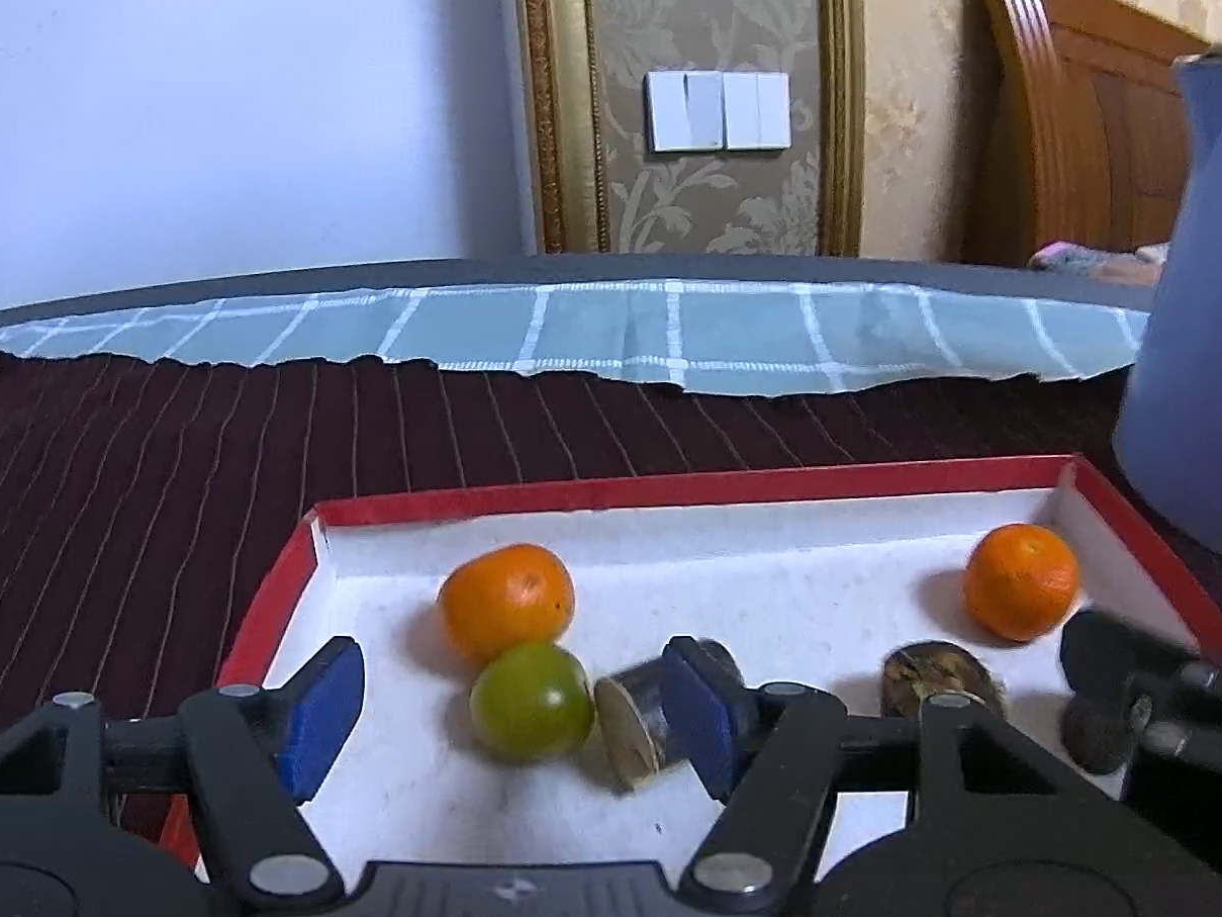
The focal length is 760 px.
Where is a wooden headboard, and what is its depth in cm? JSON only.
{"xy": [1067, 102], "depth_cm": 73.3}
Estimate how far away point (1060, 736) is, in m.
0.182
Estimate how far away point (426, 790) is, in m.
0.203
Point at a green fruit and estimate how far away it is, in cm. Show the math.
Pixel: (532, 701)
Opposite edges: (471, 717), (591, 687)
Apparent span = sqrt((591 - 471)**2 + (717 - 687)**2) = 124 px
True span ~ 3.4 cm
Depth = focal length * true span / apparent span = 760 * 3.4 / 124 = 20.8 cm
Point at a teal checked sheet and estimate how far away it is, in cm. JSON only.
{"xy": [623, 330], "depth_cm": 46.9}
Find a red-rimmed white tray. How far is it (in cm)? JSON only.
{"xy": [522, 501], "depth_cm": 26.9}
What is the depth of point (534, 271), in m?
0.575
